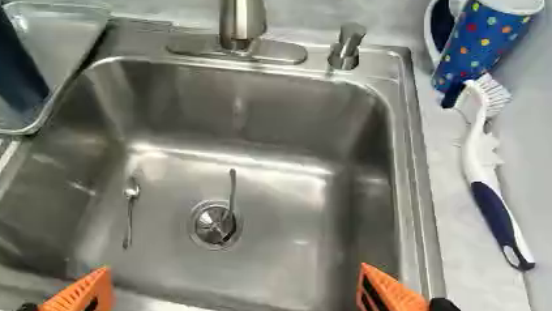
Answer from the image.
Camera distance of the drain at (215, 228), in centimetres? The drain at (215, 228) sits about 64.1 centimetres away.
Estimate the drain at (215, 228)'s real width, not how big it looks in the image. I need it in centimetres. That'd be about 11.1 centimetres.
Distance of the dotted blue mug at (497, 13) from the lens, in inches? The depth is 14.9 inches.
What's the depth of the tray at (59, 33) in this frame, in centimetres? I'd say 61.3 centimetres.
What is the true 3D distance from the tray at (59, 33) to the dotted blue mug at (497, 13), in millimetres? About 720 millimetres apart.
